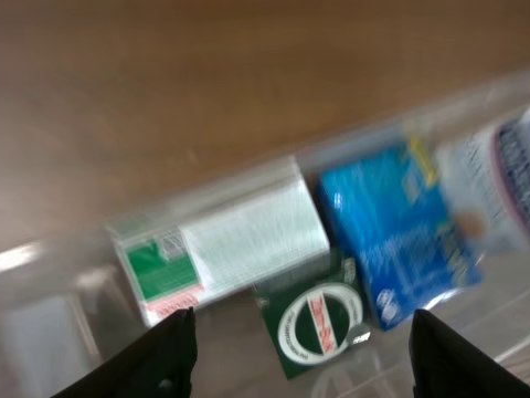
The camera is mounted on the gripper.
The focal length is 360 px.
**Quick check: width of the green square packet?**
About 0.058 meters across.

**what is distance between the container at column 63, row 274 and the green square packet at column 310, row 300**
The distance is about 0.153 meters.

**From this vantage point, how far off is the green square packet?**
The camera is 0.197 meters from the green square packet.

